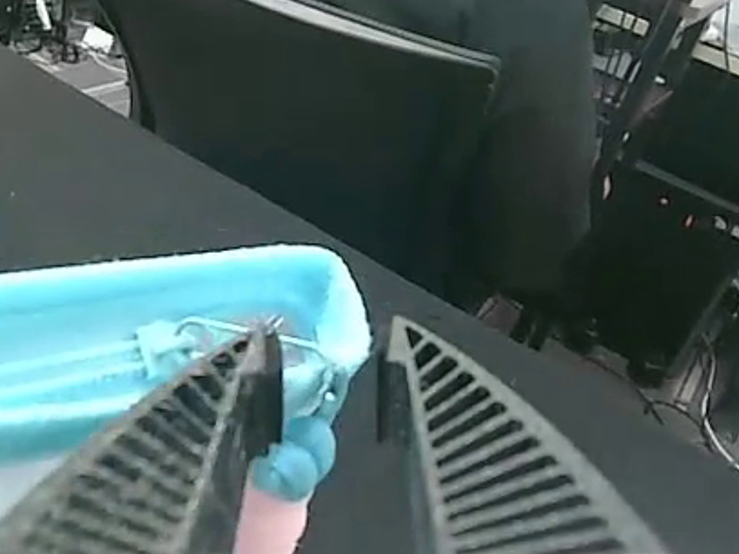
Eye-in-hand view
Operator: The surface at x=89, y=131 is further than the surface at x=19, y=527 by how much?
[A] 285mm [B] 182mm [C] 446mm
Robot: C
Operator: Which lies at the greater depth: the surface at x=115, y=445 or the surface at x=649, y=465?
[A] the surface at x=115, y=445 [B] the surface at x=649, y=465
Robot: B
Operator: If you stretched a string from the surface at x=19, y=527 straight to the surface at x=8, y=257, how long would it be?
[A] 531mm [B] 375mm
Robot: B
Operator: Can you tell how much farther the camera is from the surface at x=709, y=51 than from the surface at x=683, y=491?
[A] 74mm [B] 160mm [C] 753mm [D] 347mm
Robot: C
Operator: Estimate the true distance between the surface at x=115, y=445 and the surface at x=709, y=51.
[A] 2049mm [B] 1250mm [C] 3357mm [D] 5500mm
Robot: B
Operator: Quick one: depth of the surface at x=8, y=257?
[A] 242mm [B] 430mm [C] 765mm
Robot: B
